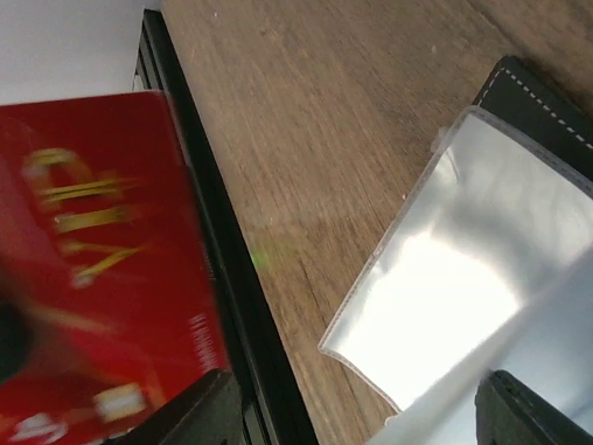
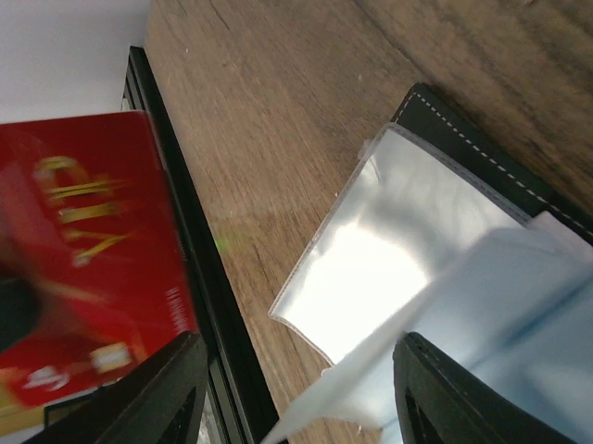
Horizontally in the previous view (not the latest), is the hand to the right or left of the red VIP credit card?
Right
